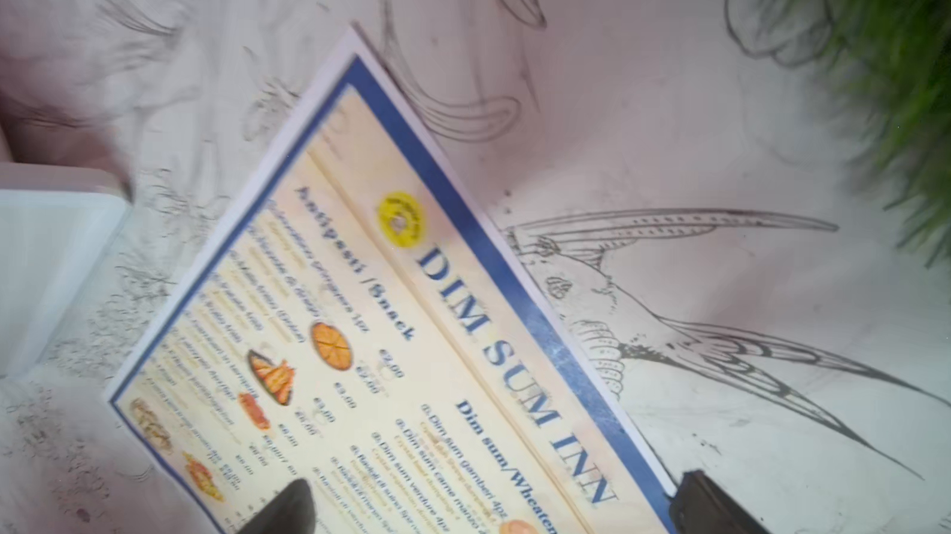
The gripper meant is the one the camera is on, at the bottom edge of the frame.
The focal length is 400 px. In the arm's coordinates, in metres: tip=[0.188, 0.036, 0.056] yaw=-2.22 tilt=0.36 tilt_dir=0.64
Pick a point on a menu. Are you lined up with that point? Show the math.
Menu: pixel (357, 356)
Spot straight below the gripper: (549, 379)
Offset right in the picture ≈ -0.082 m
Offset up in the picture ≈ -0.009 m, ignoring height (the point only appears above the landing spot because of the viewpoint)
Picture right, in the arm's axes = (cos(yaw), sin(yaw)) = (cos(-2.22), sin(-2.22)) = (-0.605, -0.797)
Picture up, in the arm's axes = (-sin(yaw), cos(yaw)) = (0.797, -0.605)
Move = offset right * picture right + offset up * picture up = -0.082 * (-0.605, -0.797) + (-0.009) * (0.797, -0.605) = (0.042, 0.071) m
Goal = tip + move = (0.188, 0.036) + (0.042, 0.071) = (0.230, 0.107) m
Length of the move = sqrt(0.042^2 + 0.071^2) = 0.082 m
Lined up (within 0.02 m)? 0.082 >= 0.02, so no
